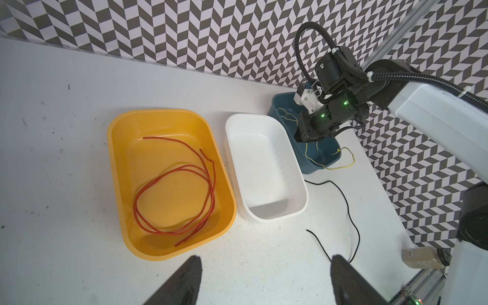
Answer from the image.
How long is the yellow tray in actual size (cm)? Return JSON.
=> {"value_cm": 26.1}
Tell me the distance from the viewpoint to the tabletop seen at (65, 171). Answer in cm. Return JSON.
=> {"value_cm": 29.0}
